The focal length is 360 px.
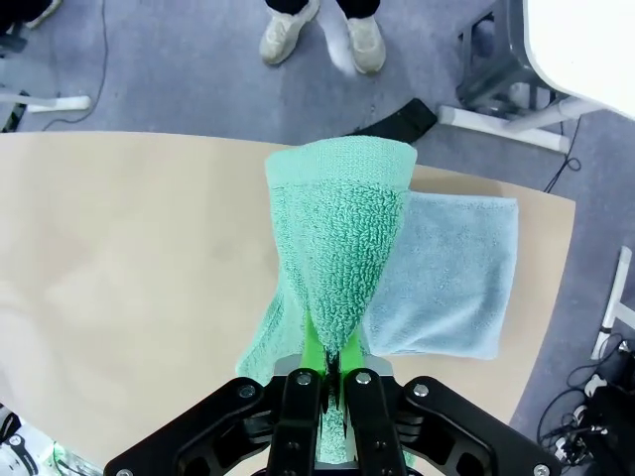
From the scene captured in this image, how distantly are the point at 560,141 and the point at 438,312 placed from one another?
44.20 inches

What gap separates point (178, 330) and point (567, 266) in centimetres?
136.0

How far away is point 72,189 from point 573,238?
4.933ft

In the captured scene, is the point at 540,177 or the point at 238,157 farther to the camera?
the point at 540,177

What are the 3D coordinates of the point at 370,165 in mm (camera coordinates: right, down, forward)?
(19, -31, 133)

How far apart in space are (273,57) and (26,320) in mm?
1102

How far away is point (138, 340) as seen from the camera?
429 millimetres

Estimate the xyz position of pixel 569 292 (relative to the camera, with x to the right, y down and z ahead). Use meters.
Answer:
(0.988, 0.180, 1.180)

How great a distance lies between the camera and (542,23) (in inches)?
11.72

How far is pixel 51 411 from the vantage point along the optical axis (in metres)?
0.502

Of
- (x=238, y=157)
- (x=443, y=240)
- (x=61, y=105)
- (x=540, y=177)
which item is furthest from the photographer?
(x=61, y=105)

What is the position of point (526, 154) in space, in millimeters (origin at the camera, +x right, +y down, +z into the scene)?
(744, -332, 1120)

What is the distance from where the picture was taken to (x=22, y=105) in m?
1.368

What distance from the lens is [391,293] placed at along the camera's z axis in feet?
1.144

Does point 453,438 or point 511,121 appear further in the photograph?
point 511,121

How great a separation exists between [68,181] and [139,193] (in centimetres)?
13.0

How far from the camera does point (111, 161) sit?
0.389 m

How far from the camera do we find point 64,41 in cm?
128.0

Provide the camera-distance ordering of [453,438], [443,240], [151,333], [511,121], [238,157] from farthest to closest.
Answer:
[511,121] → [151,333] → [238,157] → [443,240] → [453,438]

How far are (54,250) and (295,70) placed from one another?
1.034 meters

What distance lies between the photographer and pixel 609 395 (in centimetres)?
105.8

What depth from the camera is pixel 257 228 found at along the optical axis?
1.244 ft

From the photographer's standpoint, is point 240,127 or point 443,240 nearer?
point 443,240
